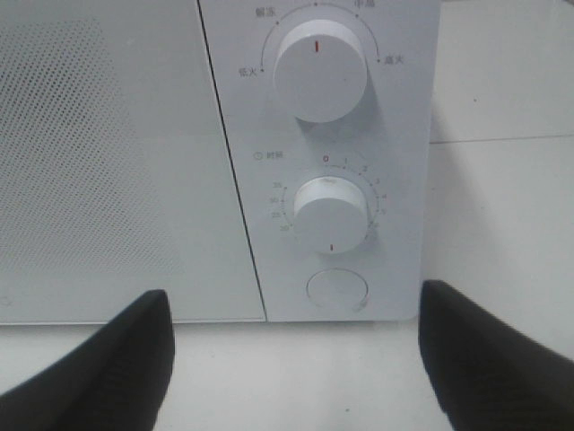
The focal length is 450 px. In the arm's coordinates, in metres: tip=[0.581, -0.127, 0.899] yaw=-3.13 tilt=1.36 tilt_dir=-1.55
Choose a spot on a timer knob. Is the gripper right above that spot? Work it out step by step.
Timer knob: at (331, 214)
Going straight down, the gripper lands: below the picture
Offset right in the picture ≈ 0.021 m
Offset up in the picture ≈ 0.089 m
Picture right, in the arm's axes = (cos(yaw), sin(yaw)) = (cos(-3.13), sin(-3.13)) = (-1.000, -0.012)
Picture up, in the arm's axes = (-sin(yaw), cos(yaw)) = (0.012, -1.000)
Move = offset right × picture right + offset up × picture up = 0.021 × (-1.000, -0.012) + 0.089 × (0.012, -1.000) = (-0.020, -0.089) m
New position = tip + move = (0.581, -0.127) + (-0.020, -0.089) = (0.561, -0.216) m
Distance to move = √((-0.020)² + (-0.089)²) = 0.091 m
Lined up (within 0.02 m)? 0.091 ≥ 0.02, so no
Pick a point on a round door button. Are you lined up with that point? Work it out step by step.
Round door button: at (336, 289)
Going straight down, the gripper lands: below the picture
Offset right in the picture ≈ 0.027 m
Offset up in the picture ≈ 0.107 m
Picture right, in the arm's axes = (cos(yaw), sin(yaw)) = (cos(-3.13), sin(-3.13)) = (-1.000, -0.012)
Picture up, in the arm's axes = (-sin(yaw), cos(yaw)) = (0.012, -1.000)
Move = offset right × picture right + offset up × picture up = 0.027 × (-1.000, -0.012) + 0.107 × (0.012, -1.000) = (-0.026, -0.107) m
New position = tip + move = (0.581, -0.127) + (-0.026, -0.107) = (0.555, -0.234) m
Distance to move = √((-0.026)² + (-0.107)²) = 0.110 m
Lined up (within 0.02 m)? 0.110 ≥ 0.02, so no
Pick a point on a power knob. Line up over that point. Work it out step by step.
Power knob: at (320, 67)
Going straight down, the gripper lands: below the picture
Offset right in the picture ≈ 0.015 m
Offset up in the picture ≈ 0.085 m
Picture right, in the arm's axes = (cos(yaw), sin(yaw)) = (cos(-3.13), sin(-3.13)) = (-1.000, -0.012)
Picture up, in the arm's axes = (-sin(yaw), cos(yaw)) = (0.012, -1.000)
Move = offset right × picture right + offset up × picture up = 0.015 × (-1.000, -0.012) + 0.085 × (0.012, -1.000) = (-0.014, -0.085) m
New position = tip + move = (0.581, -0.127) + (-0.014, -0.085) = (0.567, -0.212) m
Distance to move = √((-0.014)² + (-0.085)²) = 0.086 m
Lined up before the move (within 0.02 m)? 0.086 ≥ 0.02, so no
